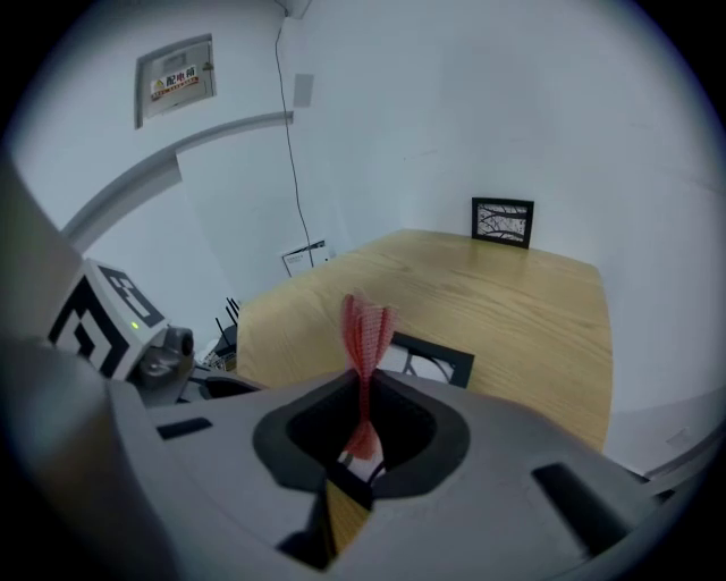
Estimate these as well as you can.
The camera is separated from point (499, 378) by 4.9 inches.
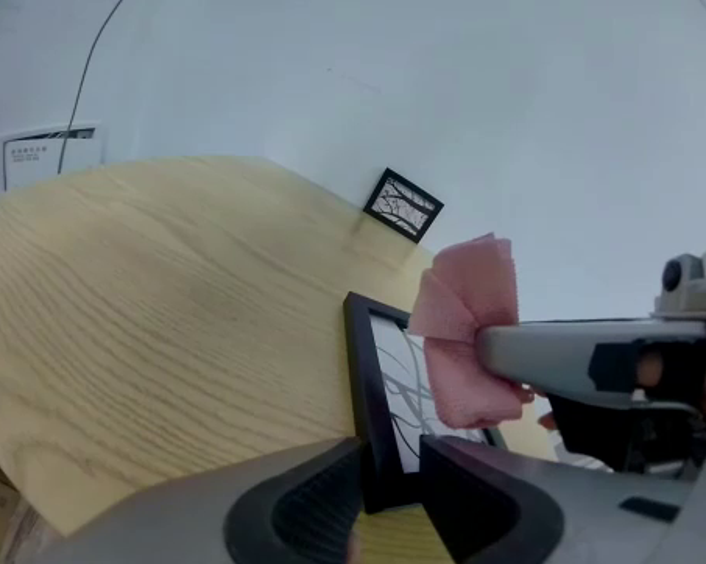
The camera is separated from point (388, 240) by 17.2 inches.
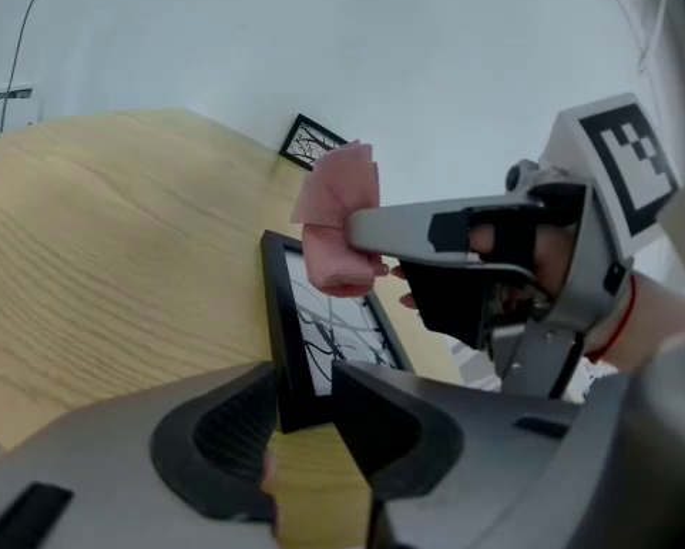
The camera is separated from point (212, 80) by 12.6 inches.
